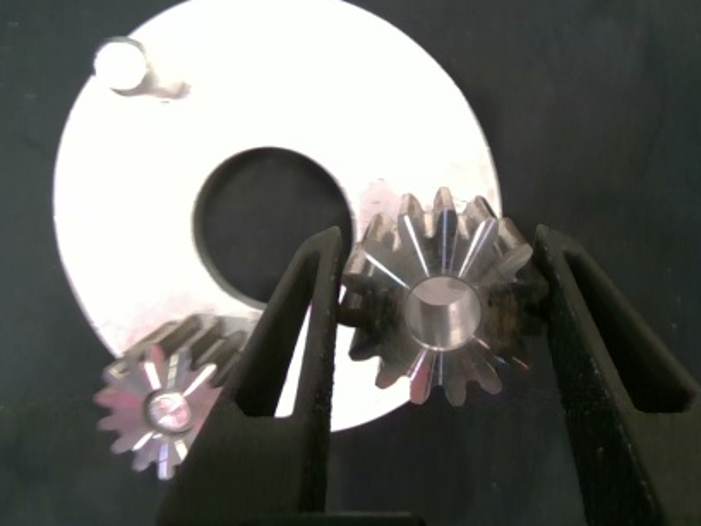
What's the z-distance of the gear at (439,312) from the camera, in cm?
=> 10.4 cm
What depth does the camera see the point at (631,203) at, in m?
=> 0.160 m
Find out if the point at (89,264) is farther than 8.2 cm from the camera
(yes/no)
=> Yes
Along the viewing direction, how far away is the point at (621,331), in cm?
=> 8.9 cm
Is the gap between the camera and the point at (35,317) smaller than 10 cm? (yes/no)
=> No
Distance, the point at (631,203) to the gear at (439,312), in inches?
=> 3.6 in
